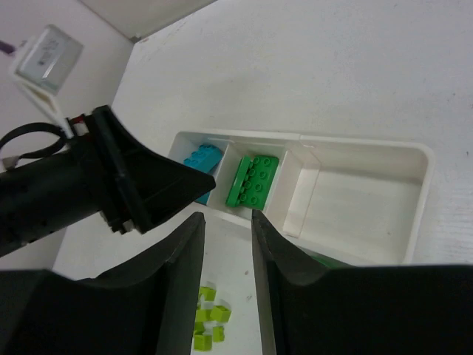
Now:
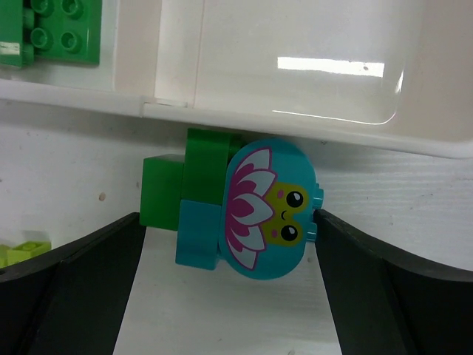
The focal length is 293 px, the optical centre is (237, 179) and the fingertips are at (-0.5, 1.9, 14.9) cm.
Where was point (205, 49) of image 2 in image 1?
[309, 211]
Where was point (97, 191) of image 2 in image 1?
[245, 269]
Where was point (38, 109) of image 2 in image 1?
[233, 225]
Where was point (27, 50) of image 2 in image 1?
[237, 201]
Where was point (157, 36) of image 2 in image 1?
[289, 202]
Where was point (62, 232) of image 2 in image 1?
[224, 287]
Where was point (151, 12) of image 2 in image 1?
[287, 194]
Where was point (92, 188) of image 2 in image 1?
[243, 267]
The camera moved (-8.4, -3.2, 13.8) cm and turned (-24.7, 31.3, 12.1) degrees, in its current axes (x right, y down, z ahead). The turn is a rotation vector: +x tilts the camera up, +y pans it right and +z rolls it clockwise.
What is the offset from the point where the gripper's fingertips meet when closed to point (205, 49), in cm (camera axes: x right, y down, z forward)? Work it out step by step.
Same point in image 1: (309, 211)
Lens distortion: small
Without the rotation = (309, 211) rotated by (24.7, -31.3, -12.1) degrees = (133, 79)
Disparity in x = 133 - 205 = -72 px
Pixels from centre = 133 - 237 = -104 px
Depth = (focal length * move right - pixels from centre * move ahead) / disparity = (293 * (-8.4) - (-104) * 13.8) / (-72) = (-2461.2 - (-1435.2)) / (-72) = -1026 / (-72) = 14.2 cm
Right of the camera = (x - centre x) * depth / focal length = (205 - 237) * 14.2 / 293 = -1.6 cm
Down from the camera = (y - centre y) * depth / focal length = (49 - 179) * 14.2 / 293 = -6.3 cm
Offset = (right, down, depth) - fingertips = (-1.6, -6.3, 14.2) - (-0.5, 1.9, 14.9) = (-1.1, -8.2, -0.7) cm
Would the fingertips close on that exact spot? no
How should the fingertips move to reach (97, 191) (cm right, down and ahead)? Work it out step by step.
Same point in image 1: (245, 269)
Lens distortion: small
Without the rotation = (245, 269) rotated by (24.7, -31.3, -12.1) degrees = (79, 155)
Disparity in y = 155 - 191 = -36 px
Pixels from centre = 155 - 179 = -24 px
Depth = (focal length * move down - pixels from centre * move ahead) / disparity = (293 * (-3.2) - (-24) * 13.8) / (-36) = (-937.6 - (-331.2)) / (-36) = -606.4 / (-36) = 16.8 cm
Right of the camera = (x - centre x) * depth / focal length = (97 - 237) * 16.8 / 293 = -8.0 cm
Down from the camera = (y - centre y) * depth / focal length = (191 - 179) * 16.8 / 293 = 0.7 cm
Offset = (right, down, depth) - fingertips = (-8.0, 0.7, 16.8) - (-0.5, 1.9, 14.9) = (-7.5, -1.2, 1.9) cm
Would the fingertips close on that exact spot? no
